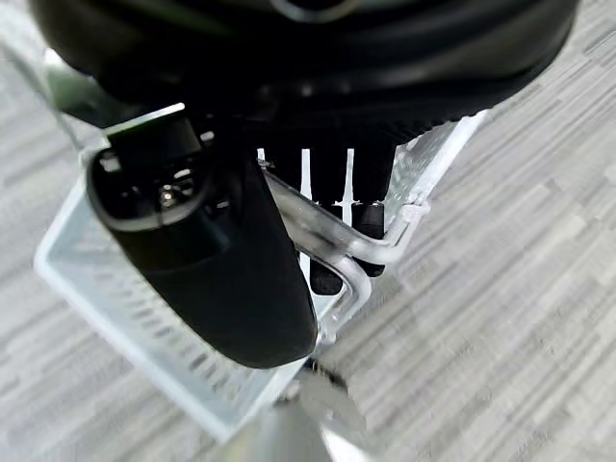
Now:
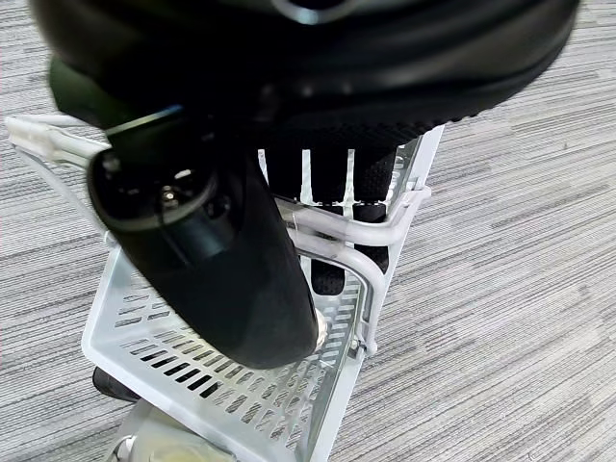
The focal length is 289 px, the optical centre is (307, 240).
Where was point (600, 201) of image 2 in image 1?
[534, 105]
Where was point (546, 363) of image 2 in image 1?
[531, 265]
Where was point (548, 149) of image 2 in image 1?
hidden
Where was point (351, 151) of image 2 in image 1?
on the gripper
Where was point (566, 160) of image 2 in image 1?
hidden
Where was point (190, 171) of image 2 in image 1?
on the gripper
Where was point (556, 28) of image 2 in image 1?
on the gripper
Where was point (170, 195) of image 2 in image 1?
on the gripper
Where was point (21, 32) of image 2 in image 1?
out of view
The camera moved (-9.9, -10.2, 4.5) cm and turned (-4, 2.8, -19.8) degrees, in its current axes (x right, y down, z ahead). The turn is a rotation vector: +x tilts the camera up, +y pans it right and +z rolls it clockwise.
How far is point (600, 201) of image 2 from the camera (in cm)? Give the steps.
Same point in image 1: (534, 105)
Lens distortion: small
Without the rotation = (534, 105) rotated by (4, -2.8, 19.8) degrees = (552, 169)
Disparity in x = 552 − 600 = -48 px
Pixels from centre = 552 − 307 = 245 px
Depth = (focal length × move right − pixels from centre × move ahead) ÷ disparity = (289 × (-9.9) − 245 × 4.5) ÷ (-48) = (-2861.1 − 1102.5) ÷ (-48) = -3963.6 ÷ (-48) = 82.6 cm
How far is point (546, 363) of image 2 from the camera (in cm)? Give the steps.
Same point in image 1: (531, 265)
Lens distortion: small
Without the rotation = (531, 265) rotated by (4, -2.8, 19.8) degrees = (490, 313)
Disparity in x = 490 − 546 = -56 px
Pixels from centre = 490 − 307 = 183 px
Depth = (focal length × move right − pixels from centre × move ahead) ÷ disparity = (289 × (-9.9) − 183 × 4.5) ÷ (-56) = (-2861.1 − 823.5) ÷ (-56) = -3684.6 ÷ (-56) = 65.8 cm
